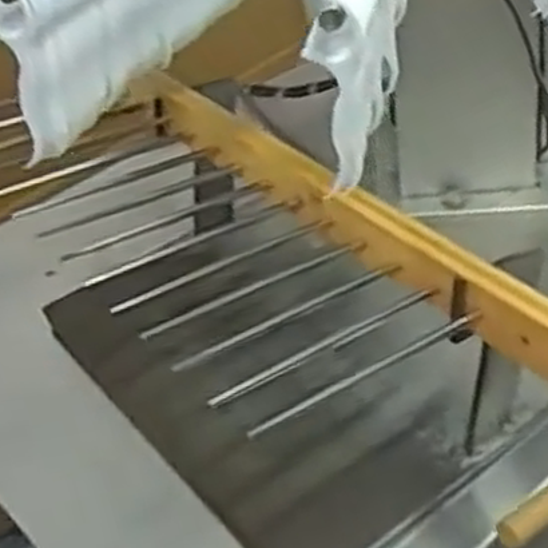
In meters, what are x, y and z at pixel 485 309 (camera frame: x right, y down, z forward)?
(0.101, 0.017, 0.468)

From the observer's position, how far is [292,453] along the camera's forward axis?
57.3 centimetres

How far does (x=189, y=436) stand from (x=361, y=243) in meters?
0.168

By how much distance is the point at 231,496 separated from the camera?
0.553 m

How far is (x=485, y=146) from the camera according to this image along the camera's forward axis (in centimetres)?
83.1

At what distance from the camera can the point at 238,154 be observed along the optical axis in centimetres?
61.4

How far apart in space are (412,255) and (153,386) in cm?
22.3

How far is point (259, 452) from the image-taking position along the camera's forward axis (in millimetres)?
576

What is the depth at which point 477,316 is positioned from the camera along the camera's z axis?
47.0 cm

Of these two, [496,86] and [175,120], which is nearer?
[175,120]

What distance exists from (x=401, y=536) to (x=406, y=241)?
15.5 centimetres

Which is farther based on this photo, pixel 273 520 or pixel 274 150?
pixel 274 150

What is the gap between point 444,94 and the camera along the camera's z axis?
2.511 feet

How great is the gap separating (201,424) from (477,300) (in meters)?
0.216

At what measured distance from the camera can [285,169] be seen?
586 millimetres

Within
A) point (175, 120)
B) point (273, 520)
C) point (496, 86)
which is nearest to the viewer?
point (273, 520)

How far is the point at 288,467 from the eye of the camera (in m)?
0.561

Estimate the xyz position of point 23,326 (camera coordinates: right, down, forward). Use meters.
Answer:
(-0.175, 0.036, 0.721)

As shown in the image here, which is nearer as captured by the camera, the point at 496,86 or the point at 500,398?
the point at 500,398

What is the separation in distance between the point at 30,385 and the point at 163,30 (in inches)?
14.19

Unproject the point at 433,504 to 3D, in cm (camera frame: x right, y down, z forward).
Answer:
(8.5, 12.3, 53.1)

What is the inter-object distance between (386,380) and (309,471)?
0.084m

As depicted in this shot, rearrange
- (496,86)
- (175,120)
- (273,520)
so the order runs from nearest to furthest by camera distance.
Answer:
1. (273,520)
2. (175,120)
3. (496,86)
